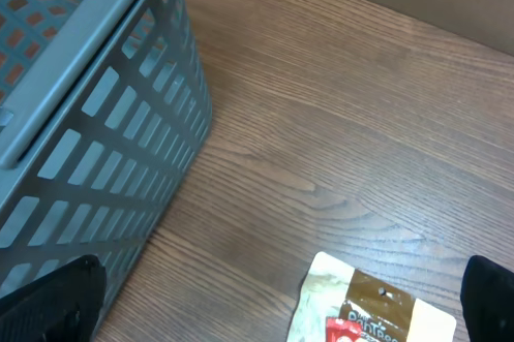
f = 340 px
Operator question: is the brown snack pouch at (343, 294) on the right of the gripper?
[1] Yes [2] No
1
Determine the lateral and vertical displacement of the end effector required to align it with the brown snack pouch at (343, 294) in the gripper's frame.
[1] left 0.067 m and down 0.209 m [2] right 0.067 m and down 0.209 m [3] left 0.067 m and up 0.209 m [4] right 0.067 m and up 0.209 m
2
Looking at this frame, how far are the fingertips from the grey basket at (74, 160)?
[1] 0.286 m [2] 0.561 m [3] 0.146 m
3
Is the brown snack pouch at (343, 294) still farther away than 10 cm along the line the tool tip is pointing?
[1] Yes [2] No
1
